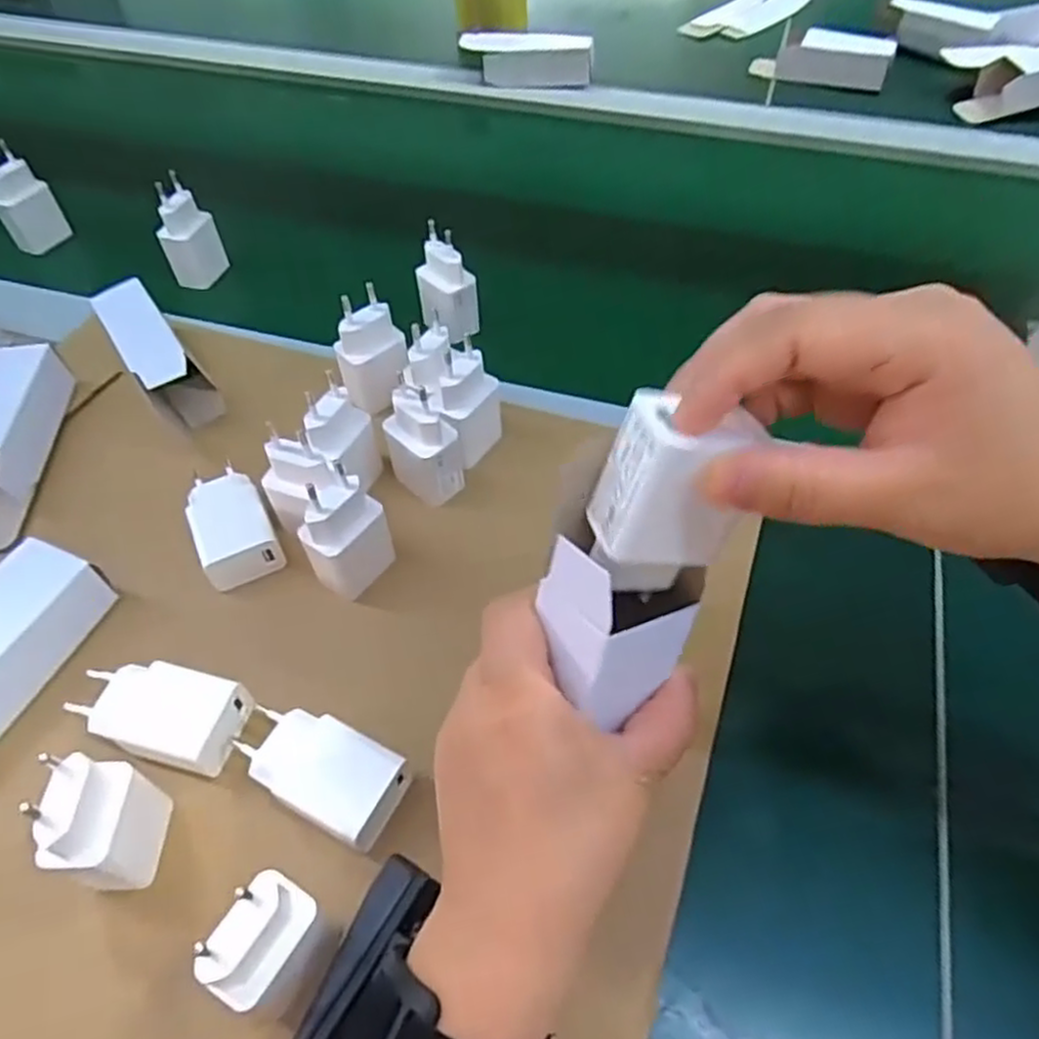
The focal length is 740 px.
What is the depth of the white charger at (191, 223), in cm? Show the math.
Edges: (158, 181), (208, 289)
Physical size ≈ 9.1 cm
Size in the image = √((208 - 158)² + (289 - 181)²) = 119 px
Distance = focal length · physical size / size in the image = 740 · 9.1 / 119 = 56.6 cm
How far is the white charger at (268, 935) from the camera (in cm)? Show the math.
Edges: (306, 891), (223, 1004)
Physical size ≈ 5.0 cm
Size in the image = √((306 - 223)² + (1004 - 891)²) = 140 px
Distance = focal length · physical size / size in the image = 740 · 5.0 / 140 = 26.4 cm
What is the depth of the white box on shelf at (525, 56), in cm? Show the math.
Edges: (460, 49), (593, 49)
Physical size ≈ 13.8 cm
Size in the image = 593 - 460 = 133 px
Distance = focal length · physical size / size in the image = 740 · 13.8 / 133 = 76.8 cm
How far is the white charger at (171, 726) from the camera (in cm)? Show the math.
Edges: (65, 704), (231, 752)
Physical size ≈ 8.0 cm
Size in the image = √((231 - 65)² + (752 - 704)²) = 173 px
Distance = focal length · physical size / size in the image = 740 · 8.0 / 173 = 34.2 cm
